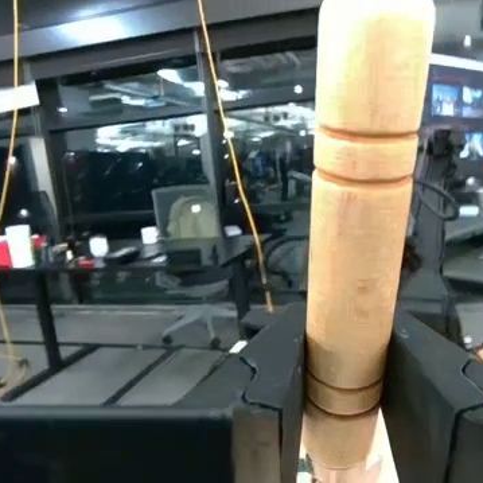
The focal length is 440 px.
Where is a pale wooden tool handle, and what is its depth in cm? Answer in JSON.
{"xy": [376, 34], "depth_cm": 6.4}
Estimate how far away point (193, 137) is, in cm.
360.7
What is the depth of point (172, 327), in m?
3.264
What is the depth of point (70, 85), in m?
3.719
